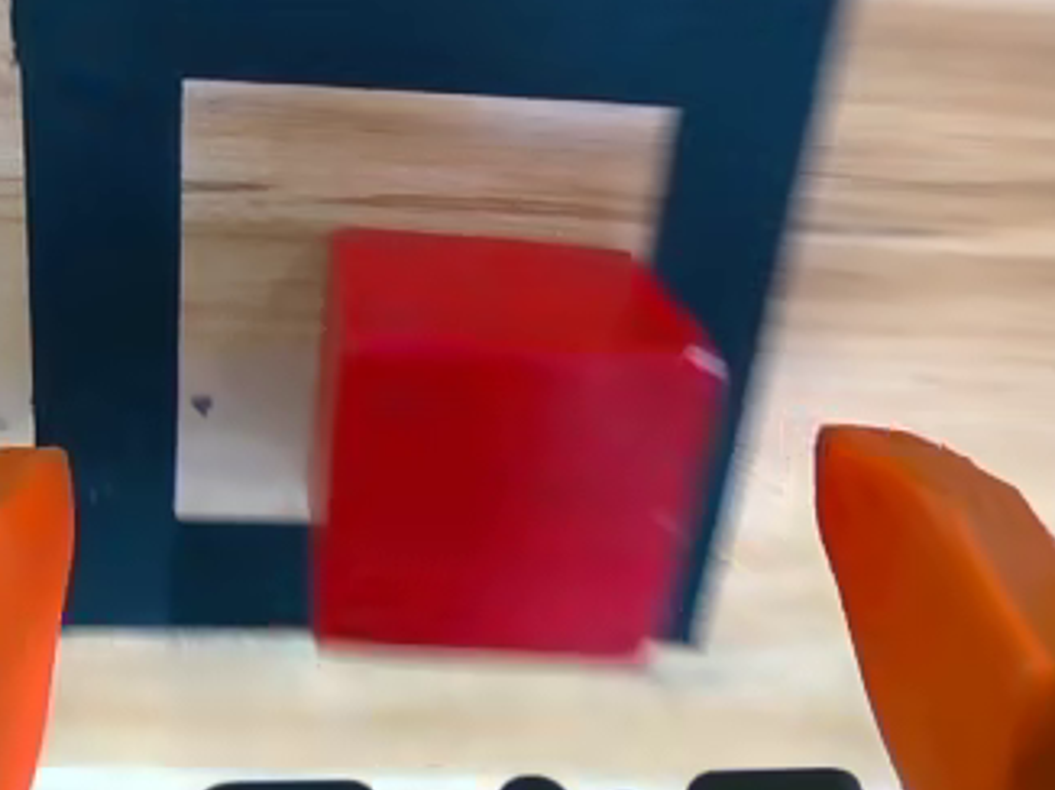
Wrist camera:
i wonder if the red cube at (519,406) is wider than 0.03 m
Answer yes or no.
Yes

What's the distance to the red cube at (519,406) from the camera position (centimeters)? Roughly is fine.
13 cm

